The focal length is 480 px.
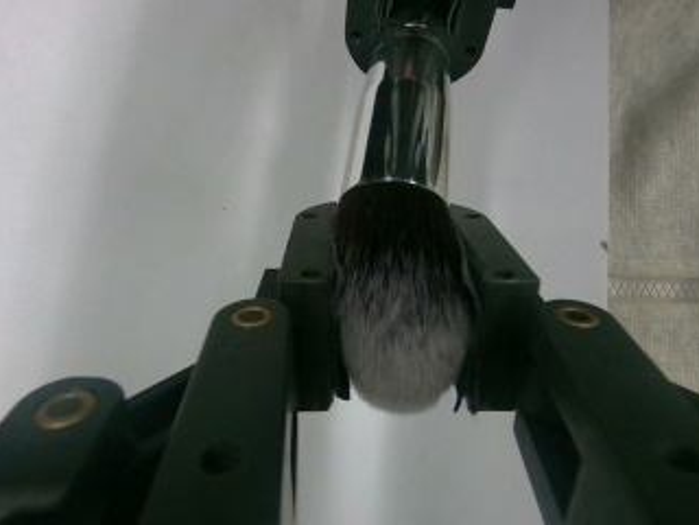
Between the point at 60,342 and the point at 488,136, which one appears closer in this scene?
the point at 60,342

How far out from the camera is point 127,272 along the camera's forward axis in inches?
6.39

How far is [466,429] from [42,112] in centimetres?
18.7

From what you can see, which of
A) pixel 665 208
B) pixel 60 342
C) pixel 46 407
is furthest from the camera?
pixel 665 208

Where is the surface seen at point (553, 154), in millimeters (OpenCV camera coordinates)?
(81, -43, 186)

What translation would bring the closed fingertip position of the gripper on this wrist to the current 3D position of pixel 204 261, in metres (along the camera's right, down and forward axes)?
(-0.061, -0.002, 0.054)

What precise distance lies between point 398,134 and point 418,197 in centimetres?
1.2

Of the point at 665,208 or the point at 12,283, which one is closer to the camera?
the point at 12,283

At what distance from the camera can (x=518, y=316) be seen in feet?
0.265

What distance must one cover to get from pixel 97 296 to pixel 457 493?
0.454 feet

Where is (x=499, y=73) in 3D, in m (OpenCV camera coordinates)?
(0.061, -0.077, 0.191)

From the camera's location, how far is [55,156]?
0.167 meters

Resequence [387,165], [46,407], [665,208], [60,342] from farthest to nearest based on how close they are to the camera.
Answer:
[665,208] → [60,342] → [387,165] → [46,407]

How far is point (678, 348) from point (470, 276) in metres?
0.165

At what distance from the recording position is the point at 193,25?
182mm

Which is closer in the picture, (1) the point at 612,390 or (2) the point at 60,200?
(1) the point at 612,390

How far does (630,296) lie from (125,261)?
208mm

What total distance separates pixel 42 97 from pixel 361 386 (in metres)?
0.164

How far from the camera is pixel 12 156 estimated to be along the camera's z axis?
0.166 m

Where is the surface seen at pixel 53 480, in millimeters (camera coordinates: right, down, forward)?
(-31, 23, 49)

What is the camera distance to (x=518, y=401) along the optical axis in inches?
3.30

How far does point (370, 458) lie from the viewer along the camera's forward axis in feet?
0.519

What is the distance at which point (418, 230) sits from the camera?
0.281 feet

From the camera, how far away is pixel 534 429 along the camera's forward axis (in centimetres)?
7.7

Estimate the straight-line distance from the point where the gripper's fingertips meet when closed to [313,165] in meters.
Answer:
0.078

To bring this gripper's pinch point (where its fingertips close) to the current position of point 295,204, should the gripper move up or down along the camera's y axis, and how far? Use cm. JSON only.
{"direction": "up", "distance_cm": 2.3}

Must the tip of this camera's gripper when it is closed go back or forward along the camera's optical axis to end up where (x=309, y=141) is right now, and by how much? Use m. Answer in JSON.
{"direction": "forward", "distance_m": 0.066}
